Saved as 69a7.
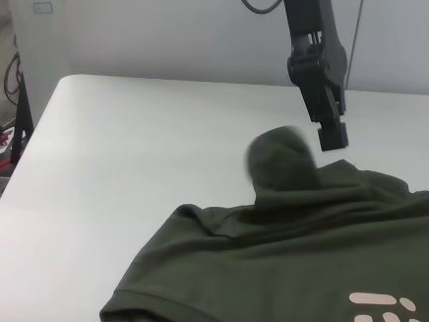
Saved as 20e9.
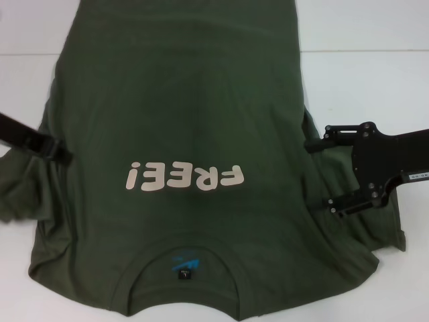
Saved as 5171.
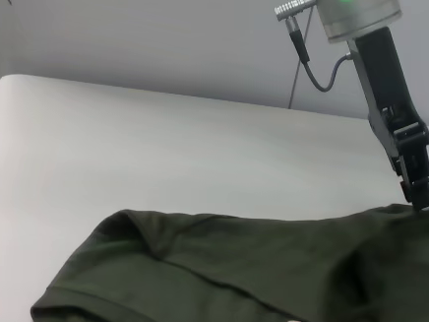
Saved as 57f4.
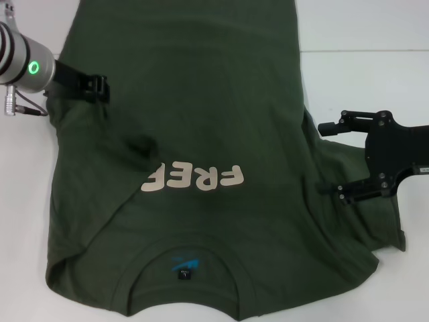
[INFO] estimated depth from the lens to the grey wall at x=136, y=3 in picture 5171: 77.1 centimetres
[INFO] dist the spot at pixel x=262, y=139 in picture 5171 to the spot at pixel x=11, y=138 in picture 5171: 28.8 centimetres
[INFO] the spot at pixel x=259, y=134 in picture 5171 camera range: 75.6 centimetres
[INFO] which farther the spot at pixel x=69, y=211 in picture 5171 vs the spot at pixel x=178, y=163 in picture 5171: The spot at pixel x=178, y=163 in picture 5171
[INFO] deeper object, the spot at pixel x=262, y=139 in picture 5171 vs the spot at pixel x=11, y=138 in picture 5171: The spot at pixel x=262, y=139 in picture 5171
